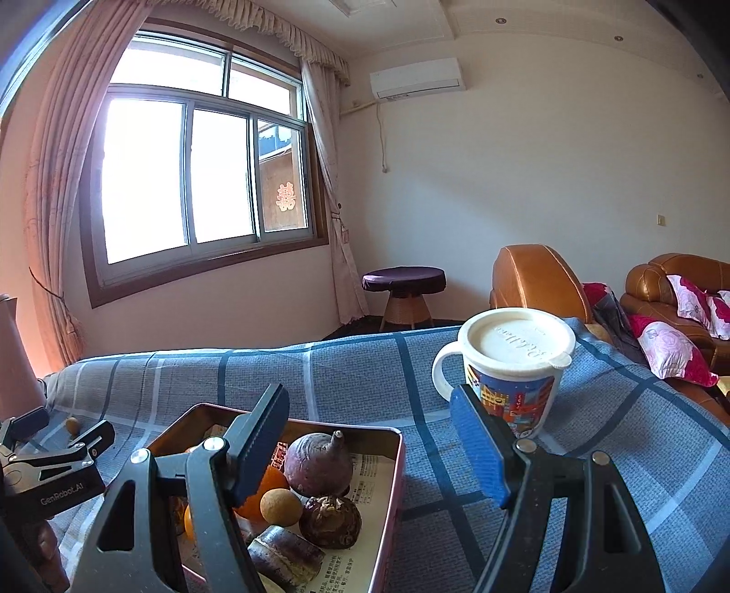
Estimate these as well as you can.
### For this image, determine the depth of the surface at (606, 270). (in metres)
approximately 1.72 meters

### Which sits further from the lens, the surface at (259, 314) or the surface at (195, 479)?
the surface at (259, 314)

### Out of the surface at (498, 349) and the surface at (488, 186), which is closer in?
the surface at (498, 349)

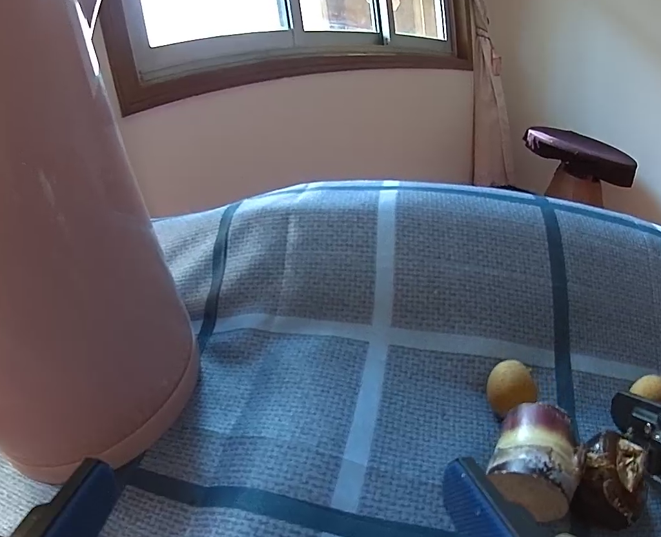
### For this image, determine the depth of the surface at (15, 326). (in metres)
approximately 0.11 meters

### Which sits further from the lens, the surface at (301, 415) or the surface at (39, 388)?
the surface at (301, 415)

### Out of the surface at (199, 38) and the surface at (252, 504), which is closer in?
the surface at (252, 504)

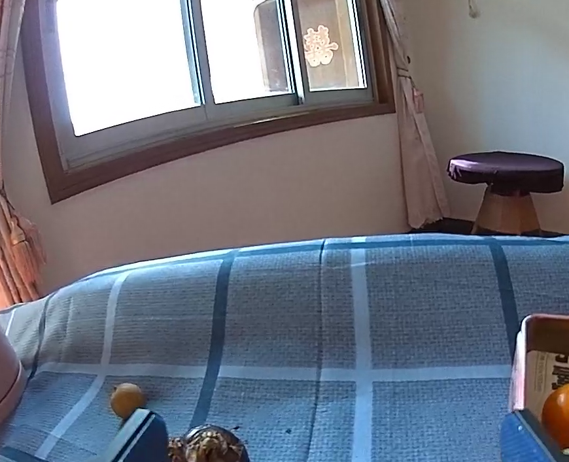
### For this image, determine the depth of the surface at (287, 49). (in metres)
approximately 1.67 meters

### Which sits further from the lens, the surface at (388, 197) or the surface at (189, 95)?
the surface at (388, 197)

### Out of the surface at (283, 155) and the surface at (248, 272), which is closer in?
the surface at (248, 272)

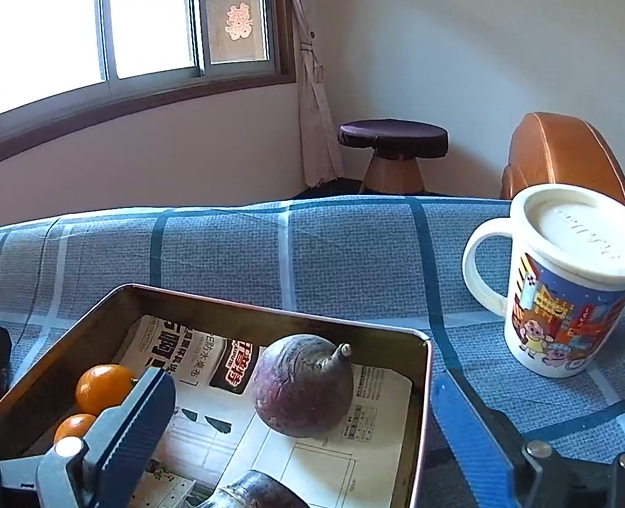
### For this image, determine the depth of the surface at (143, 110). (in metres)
approximately 1.26 meters

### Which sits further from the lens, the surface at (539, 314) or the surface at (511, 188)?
the surface at (511, 188)

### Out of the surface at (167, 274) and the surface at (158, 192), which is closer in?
the surface at (167, 274)

